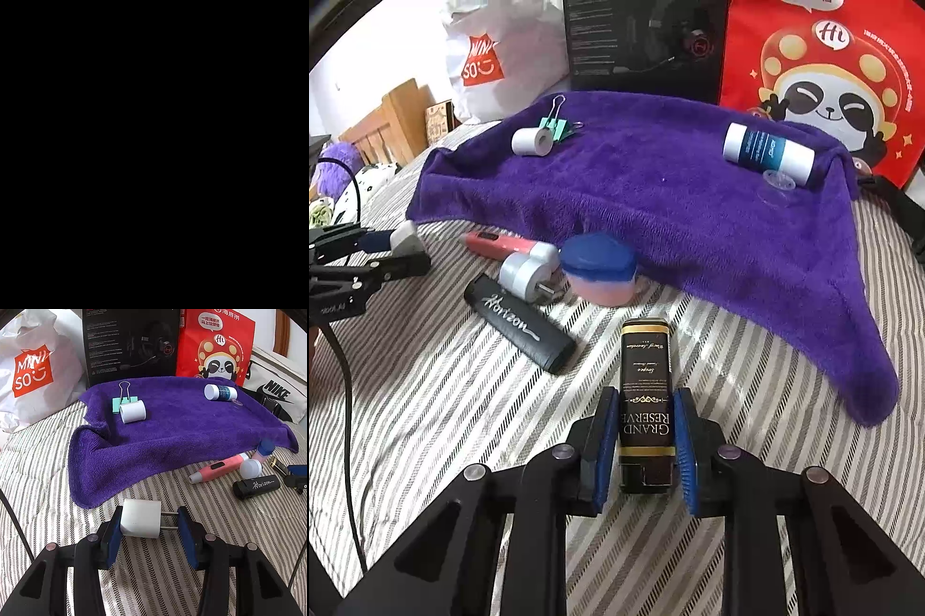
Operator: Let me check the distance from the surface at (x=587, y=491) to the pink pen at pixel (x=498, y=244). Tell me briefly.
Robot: About 15.0 centimeters, straight-line.
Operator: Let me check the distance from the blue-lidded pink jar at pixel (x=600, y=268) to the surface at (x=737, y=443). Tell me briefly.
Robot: About 9.7 centimeters, straight-line.
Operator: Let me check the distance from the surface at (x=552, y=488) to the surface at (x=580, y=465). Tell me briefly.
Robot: About 1.2 centimeters, straight-line.
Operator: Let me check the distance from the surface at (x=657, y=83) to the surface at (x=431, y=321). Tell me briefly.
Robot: About 33.9 centimeters, straight-line.
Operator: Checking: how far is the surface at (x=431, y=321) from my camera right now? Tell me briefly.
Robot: Maybe 16.0 centimeters.
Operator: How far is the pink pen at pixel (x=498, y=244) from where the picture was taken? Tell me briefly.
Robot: Approximately 16.8 centimeters.
